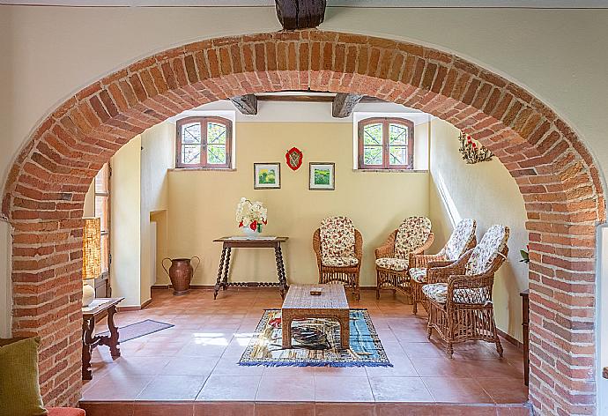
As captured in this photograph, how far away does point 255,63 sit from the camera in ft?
10.2

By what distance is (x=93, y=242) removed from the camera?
3926mm

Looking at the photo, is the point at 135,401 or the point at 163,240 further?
the point at 163,240

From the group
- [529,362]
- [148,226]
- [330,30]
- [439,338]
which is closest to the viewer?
[330,30]

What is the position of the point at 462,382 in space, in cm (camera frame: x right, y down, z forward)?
(119, 132, 384)

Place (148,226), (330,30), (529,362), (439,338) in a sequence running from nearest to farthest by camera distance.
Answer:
(330,30) → (529,362) → (439,338) → (148,226)

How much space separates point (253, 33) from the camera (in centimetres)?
305

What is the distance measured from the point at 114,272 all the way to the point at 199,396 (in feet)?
10.3

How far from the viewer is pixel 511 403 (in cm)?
347

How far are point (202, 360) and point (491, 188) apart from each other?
3384 mm

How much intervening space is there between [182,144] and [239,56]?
5.12 meters

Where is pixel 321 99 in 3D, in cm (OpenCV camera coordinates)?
(25, -156, 732)

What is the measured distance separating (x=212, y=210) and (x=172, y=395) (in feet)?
14.8

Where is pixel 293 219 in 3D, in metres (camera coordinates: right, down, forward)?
(-0.16, 0.17, 7.83)

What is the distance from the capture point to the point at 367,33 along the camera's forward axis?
3.03 m

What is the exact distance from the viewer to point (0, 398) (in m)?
2.53

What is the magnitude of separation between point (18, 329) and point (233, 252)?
4.83m

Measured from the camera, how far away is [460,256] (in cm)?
566

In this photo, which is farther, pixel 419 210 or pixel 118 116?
pixel 419 210

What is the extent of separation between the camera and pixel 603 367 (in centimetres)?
299

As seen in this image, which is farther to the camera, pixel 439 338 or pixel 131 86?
pixel 439 338

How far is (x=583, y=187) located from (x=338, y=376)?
2208 mm

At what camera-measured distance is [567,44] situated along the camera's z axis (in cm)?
304
